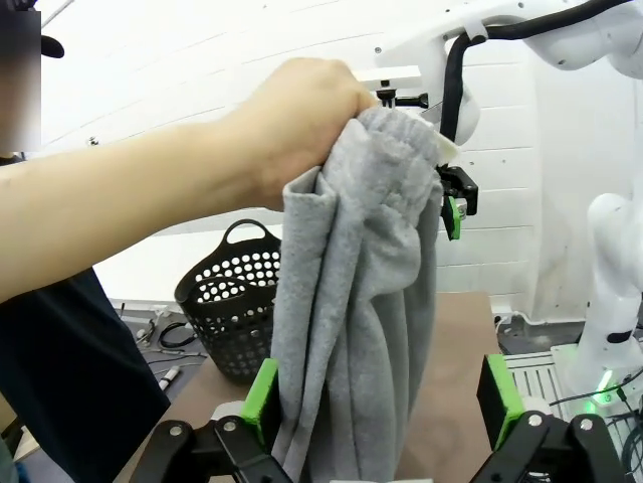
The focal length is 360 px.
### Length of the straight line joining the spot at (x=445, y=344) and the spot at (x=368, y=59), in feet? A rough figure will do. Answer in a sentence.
The distance separating the spot at (x=445, y=344) and the spot at (x=368, y=59) is roughly 5 feet.

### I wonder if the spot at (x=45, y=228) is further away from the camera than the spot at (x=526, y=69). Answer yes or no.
No

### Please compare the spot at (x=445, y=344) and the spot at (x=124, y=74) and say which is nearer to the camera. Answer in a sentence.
In the depth comparison of the spot at (x=445, y=344) and the spot at (x=124, y=74), the closer one is the spot at (x=445, y=344).

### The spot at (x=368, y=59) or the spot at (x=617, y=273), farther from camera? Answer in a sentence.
Looking at the spot at (x=368, y=59) and the spot at (x=617, y=273), the one further back is the spot at (x=368, y=59).

